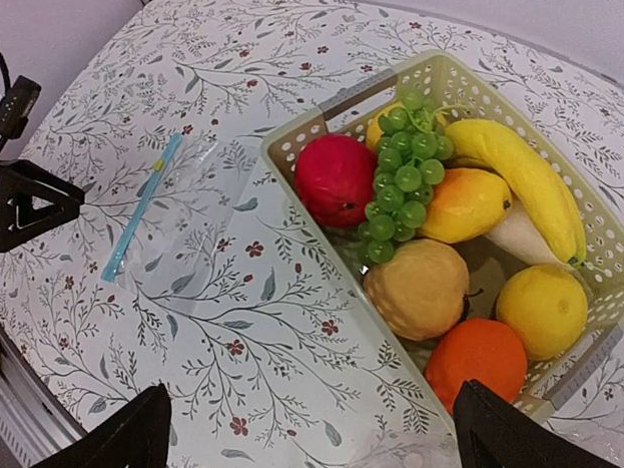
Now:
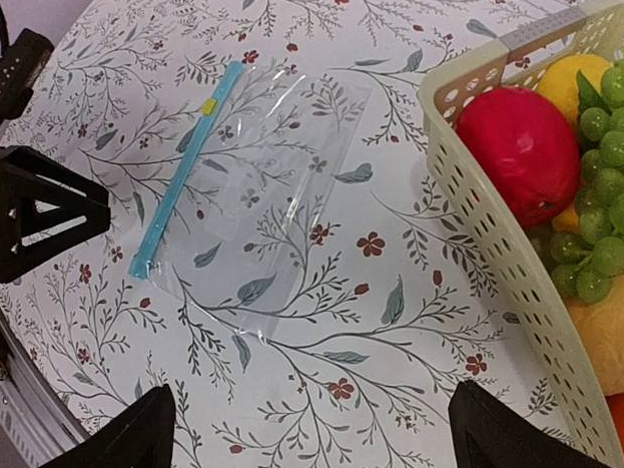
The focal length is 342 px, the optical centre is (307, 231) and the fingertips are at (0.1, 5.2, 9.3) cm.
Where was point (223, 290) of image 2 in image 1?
[162, 285]
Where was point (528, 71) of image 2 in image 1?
[356, 121]
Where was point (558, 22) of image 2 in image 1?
[367, 84]
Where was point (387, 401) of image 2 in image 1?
[267, 355]
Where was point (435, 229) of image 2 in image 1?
[297, 237]
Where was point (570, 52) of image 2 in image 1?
[394, 101]
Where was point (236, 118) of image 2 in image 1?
[176, 173]
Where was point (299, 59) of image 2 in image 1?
[219, 130]
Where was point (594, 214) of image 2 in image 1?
[371, 204]
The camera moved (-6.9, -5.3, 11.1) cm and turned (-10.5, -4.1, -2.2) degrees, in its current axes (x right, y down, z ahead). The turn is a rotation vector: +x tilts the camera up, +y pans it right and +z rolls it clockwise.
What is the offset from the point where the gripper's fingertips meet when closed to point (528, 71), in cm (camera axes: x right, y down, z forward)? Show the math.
Match in image 1: (356, 121)
Lens distortion: too large to triangulate
Depth by eye ≈ 16.9 cm
Right of the camera ≈ 14.0 cm
Down from the camera ≈ -10.1 cm
Offset = (right, down, depth) − fingertips = (14.0, -10.1, 16.9) − (0.1, 5.2, 9.3) = (13.9, -15.3, 7.6) cm
Between the fingers? no
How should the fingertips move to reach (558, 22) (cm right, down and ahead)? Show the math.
Match in image 1: (367, 84)
Lens distortion: too large to triangulate
Depth by eye ≈ 13.6 cm
Right of the camera ≈ 14.7 cm
Down from the camera ≈ -12.2 cm
Offset = (right, down, depth) − fingertips = (14.7, -12.2, 13.6) − (0.1, 5.2, 9.3) = (14.6, -17.4, 4.3) cm
Between the fingers? no
